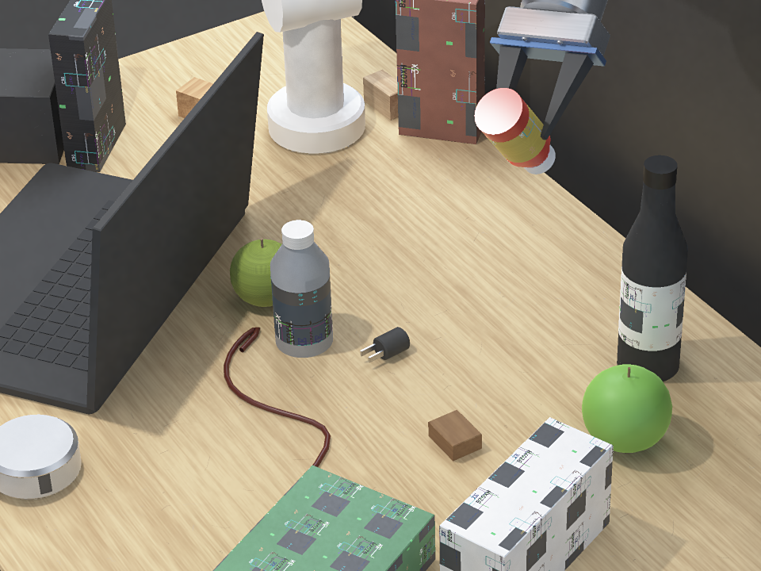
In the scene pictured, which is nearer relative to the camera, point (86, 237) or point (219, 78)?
point (219, 78)

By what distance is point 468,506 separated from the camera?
1.797 m

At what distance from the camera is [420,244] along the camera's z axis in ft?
7.373

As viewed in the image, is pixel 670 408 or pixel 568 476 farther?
pixel 670 408

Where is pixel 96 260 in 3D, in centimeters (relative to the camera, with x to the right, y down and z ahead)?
(-25.2, -2.2, 191.9)

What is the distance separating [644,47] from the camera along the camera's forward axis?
2189mm

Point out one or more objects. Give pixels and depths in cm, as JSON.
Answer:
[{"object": "box", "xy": [533, 506], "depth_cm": 179.5}, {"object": "laptop", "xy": [127, 248], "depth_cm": 197.7}]

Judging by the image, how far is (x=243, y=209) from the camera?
2.287 meters

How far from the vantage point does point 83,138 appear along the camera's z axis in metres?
2.345

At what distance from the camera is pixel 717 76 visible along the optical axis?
209.7 cm

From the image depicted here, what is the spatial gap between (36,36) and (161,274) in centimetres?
197.0

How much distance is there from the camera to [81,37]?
2266 millimetres

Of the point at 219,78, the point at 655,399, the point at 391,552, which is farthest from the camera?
the point at 219,78

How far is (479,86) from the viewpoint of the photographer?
7.765 ft

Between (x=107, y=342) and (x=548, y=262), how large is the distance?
480 mm

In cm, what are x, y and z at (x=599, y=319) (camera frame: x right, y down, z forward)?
(21.7, 3.3, 214.0)

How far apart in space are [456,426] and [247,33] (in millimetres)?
780

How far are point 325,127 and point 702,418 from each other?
58.3 cm
